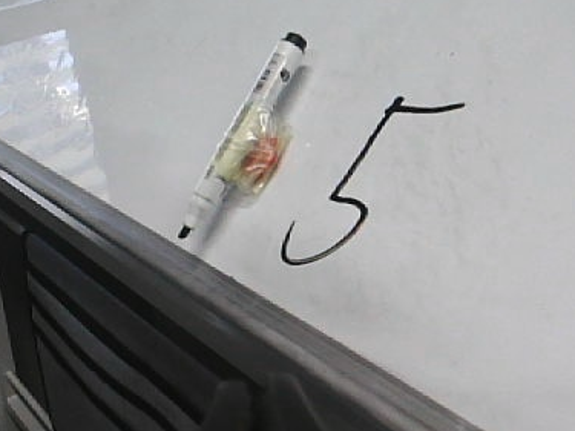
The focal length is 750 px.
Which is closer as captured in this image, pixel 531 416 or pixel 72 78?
pixel 531 416

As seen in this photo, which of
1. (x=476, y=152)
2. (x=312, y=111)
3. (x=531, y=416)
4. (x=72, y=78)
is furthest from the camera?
(x=72, y=78)

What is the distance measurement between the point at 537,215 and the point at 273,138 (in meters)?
0.16

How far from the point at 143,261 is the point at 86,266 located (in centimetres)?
16.0

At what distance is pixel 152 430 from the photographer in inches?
23.06

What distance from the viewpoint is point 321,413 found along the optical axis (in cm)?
35.2

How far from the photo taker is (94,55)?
609 mm

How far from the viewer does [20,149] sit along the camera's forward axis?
0.62m

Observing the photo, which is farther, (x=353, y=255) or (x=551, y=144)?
(x=353, y=255)

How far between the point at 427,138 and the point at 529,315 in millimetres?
105

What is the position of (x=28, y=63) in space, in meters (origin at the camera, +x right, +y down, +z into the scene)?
(-0.235, -0.137, 0.678)

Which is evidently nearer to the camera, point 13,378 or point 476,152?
point 476,152

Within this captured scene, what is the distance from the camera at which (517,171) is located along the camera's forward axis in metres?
0.33

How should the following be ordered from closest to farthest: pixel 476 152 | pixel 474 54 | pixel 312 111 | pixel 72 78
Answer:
pixel 476 152 → pixel 474 54 → pixel 312 111 → pixel 72 78

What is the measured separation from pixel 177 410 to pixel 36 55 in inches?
13.84

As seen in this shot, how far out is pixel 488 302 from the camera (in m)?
0.31

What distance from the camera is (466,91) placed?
361 millimetres

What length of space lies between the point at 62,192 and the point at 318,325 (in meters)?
0.27

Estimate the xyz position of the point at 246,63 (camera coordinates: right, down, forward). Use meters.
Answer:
(-0.026, -0.096, 0.477)

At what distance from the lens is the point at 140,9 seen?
1.940 feet

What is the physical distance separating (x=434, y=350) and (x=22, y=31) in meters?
0.56

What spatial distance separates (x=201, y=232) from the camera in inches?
17.18

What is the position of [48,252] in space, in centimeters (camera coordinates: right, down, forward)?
(-22.0, 3.4, 68.4)
